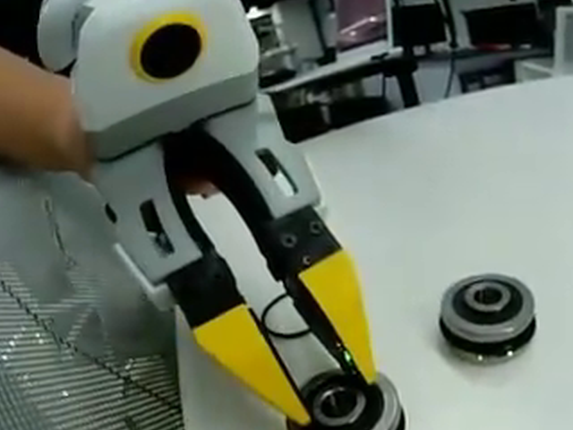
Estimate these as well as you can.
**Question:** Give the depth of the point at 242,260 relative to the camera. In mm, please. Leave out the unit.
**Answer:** 293

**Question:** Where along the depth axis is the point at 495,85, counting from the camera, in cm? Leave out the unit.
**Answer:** 188.1

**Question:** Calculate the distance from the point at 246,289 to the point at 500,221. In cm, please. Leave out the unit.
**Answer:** 18.0

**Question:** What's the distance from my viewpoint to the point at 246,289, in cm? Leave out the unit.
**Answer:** 25.2

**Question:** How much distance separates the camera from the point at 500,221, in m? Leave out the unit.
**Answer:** 0.228

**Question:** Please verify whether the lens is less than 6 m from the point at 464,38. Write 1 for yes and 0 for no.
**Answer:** 1

